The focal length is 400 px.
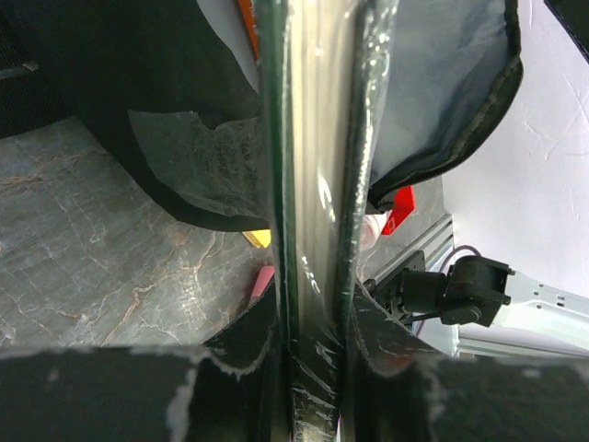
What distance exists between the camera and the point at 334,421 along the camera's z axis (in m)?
0.11

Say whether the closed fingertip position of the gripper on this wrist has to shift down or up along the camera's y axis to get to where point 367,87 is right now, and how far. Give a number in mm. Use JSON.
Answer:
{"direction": "up", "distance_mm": 40}

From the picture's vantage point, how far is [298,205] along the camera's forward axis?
7.3 cm

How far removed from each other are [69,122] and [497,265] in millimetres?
498

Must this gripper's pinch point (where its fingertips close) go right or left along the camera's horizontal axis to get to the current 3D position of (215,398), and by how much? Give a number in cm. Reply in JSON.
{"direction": "left", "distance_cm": 1.7}

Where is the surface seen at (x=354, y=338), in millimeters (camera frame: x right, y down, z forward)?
(12, 24, 80)

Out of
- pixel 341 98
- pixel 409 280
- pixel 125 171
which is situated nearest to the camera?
pixel 341 98

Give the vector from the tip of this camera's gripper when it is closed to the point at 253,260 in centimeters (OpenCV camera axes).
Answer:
(-4.4, 1.5, 20.1)

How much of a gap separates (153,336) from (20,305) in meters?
0.08

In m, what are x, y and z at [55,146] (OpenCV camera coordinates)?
(-0.130, -0.040, 0.225)

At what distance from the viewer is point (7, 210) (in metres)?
0.21

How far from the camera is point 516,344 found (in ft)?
2.60

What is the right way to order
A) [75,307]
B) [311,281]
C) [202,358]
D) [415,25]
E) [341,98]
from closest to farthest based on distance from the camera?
1. [202,358]
2. [341,98]
3. [311,281]
4. [75,307]
5. [415,25]

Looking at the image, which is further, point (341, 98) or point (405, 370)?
point (341, 98)

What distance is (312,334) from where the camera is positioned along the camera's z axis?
9.1 cm

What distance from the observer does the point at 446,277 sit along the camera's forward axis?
55.4 centimetres

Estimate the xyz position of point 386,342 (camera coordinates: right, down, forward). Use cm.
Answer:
(1.8, 2.4, 7.7)

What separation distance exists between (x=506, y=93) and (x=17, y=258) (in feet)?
1.15

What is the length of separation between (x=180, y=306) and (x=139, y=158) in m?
0.11

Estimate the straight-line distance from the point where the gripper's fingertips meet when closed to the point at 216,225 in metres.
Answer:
0.14

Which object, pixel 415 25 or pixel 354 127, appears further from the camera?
pixel 415 25

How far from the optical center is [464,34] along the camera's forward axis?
322 mm

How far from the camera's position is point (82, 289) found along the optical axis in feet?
0.78

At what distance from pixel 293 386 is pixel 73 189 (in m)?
0.19

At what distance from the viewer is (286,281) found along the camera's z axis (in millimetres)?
84

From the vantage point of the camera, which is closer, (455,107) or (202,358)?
(202,358)

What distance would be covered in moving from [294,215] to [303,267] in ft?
0.04
